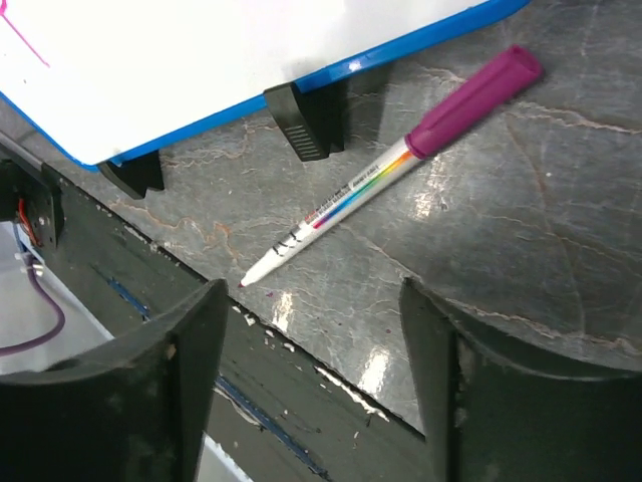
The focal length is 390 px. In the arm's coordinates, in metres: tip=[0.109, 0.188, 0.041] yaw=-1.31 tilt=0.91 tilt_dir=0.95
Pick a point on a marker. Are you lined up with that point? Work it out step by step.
Marker: at (514, 69)
Where the gripper would land if lowered vertically: (360, 269)
Error right in the image ~ 0.058 m
Error up in the image ~ 0.075 m
Image right, in the arm's axes = (cos(yaw), sin(yaw)) = (cos(-1.31), sin(-1.31)) = (0.258, -0.966)
Image up, in the arm's axes = (-sin(yaw), cos(yaw)) = (0.966, 0.258)
Move = error right * image right + error up * image up = 0.058 * (0.258, -0.966) + 0.075 * (0.966, 0.258) = (0.087, -0.037) m
Target = tip + move = (0.109, 0.188) + (0.087, -0.037) = (0.196, 0.151) m
Length of the move = sqrt(0.087**2 + (-0.037)**2) = 0.095 m
Lined up (within 0.02 m)? 0.095 >= 0.02, so no
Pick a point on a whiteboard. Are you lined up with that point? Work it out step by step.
Whiteboard: at (118, 79)
Where the gripper would land if lowered vertically: (360, 269)
Error right in the image ~ -0.104 m
Error up in the image ~ 0.085 m
Image right, in the arm's axes = (cos(yaw), sin(yaw)) = (cos(-1.31), sin(-1.31)) = (0.258, -0.966)
Image up, in the arm's axes = (-sin(yaw), cos(yaw)) = (0.966, 0.258)
Move = error right * image right + error up * image up = -0.104 * (0.258, -0.966) + 0.085 * (0.966, 0.258) = (0.055, 0.122) m
Target = tip + move = (0.109, 0.188) + (0.055, 0.122) = (0.164, 0.310) m
Length of the move = sqrt(0.055**2 + 0.122**2) = 0.134 m
Lined up (within 0.02 m)? 0.134 >= 0.02, so no
